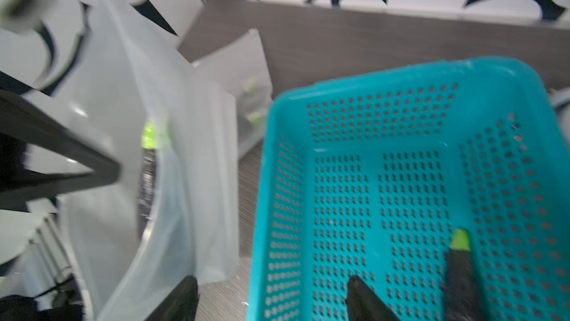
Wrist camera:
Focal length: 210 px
what's the side-to-side gap from the fingers to the green cap at (460, 239)
I need it in inches. No need to be exact.
Answer: right by 9 inches
Does the teal basket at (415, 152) appear on the left or right relative to the tool tip?
Answer: right
From the tips of the fingers, how far forward along the approach axis is the teal basket (inches)? No need to be exact.
Answer: ~8 inches
Give me the range from the camera to the green cap at (460, 239). I need it in inches. No need to be exact.
Answer: ~10 inches
